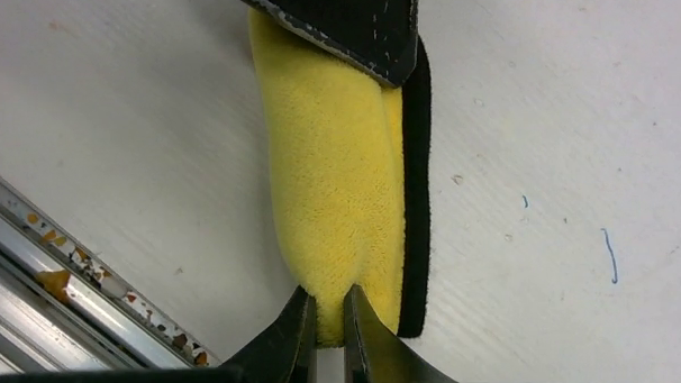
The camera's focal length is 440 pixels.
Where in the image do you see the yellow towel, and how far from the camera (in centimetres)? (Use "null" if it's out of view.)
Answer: [332, 170], 13.9 cm
